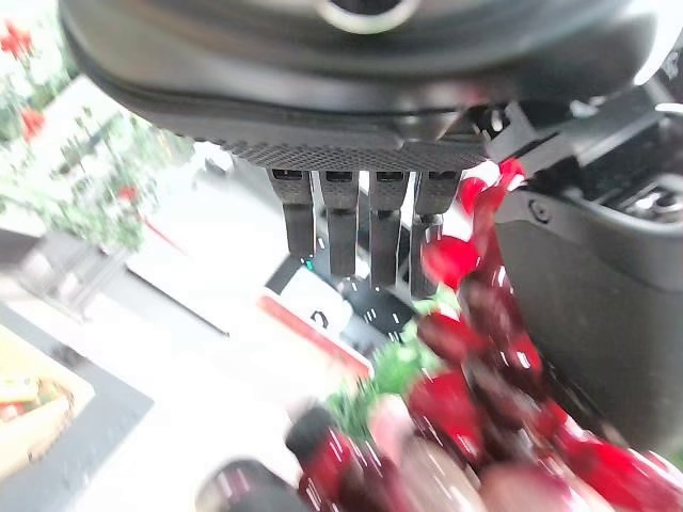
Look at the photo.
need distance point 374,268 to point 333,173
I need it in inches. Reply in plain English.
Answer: The distance of point 374,268 from point 333,173 is about 3.2 in.
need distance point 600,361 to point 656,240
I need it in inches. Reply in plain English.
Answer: The distance of point 600,361 from point 656,240 is about 1.1 in.
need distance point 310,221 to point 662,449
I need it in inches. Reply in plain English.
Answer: The distance of point 310,221 from point 662,449 is about 5.4 in.
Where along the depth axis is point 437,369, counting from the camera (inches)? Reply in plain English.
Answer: The camera is separated from point 437,369 by 5.3 in.
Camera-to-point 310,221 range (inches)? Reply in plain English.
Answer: In camera coordinates, point 310,221 has a depth of 6.0 in.
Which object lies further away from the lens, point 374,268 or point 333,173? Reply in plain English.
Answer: When point 374,268 and point 333,173 are compared by camera distance, the farther is point 374,268.
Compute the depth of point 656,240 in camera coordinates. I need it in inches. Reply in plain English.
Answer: The depth of point 656,240 is 2.0 in.
